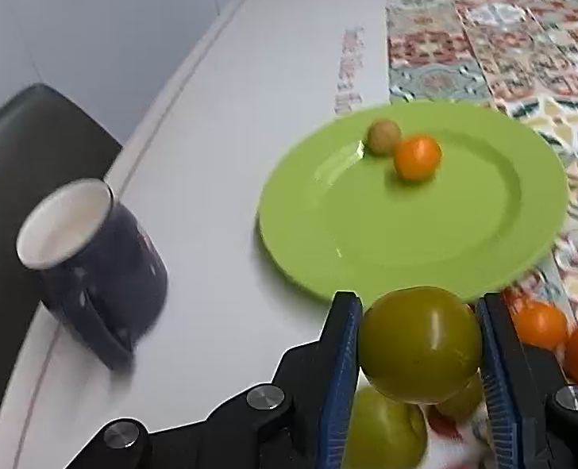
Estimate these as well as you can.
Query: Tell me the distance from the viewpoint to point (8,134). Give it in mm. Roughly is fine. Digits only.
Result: 453
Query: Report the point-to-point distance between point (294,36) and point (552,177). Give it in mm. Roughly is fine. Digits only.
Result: 452
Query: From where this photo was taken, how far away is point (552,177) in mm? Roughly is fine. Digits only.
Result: 299
